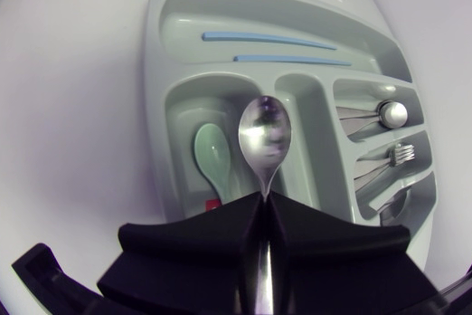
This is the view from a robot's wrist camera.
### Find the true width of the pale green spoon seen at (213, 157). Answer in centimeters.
2.3 cm

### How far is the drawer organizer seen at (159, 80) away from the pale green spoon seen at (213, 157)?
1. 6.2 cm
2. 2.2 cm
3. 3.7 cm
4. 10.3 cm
1

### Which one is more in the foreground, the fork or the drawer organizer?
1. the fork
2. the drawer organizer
2

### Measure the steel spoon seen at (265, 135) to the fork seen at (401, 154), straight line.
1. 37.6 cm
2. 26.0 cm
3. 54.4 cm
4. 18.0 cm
2

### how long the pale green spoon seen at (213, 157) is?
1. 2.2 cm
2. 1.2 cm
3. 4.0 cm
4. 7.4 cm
3

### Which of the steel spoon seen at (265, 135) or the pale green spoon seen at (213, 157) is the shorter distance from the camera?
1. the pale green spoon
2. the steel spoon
2

